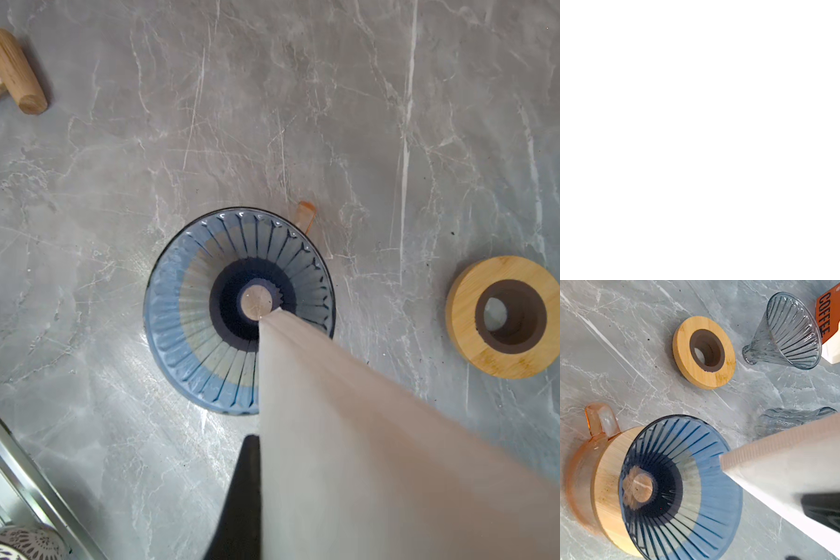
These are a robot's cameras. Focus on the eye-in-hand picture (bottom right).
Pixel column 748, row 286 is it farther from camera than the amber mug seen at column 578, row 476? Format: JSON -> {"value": true}
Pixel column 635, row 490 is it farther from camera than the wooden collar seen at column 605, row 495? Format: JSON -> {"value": true}
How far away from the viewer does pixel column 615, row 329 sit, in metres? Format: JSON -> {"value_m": 0.362}
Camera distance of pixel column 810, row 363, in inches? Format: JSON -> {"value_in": 17.7}
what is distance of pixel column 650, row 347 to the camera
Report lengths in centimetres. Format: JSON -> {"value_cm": 39.0}
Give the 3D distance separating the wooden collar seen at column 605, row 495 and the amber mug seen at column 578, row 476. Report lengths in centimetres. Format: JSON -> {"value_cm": 8.0}
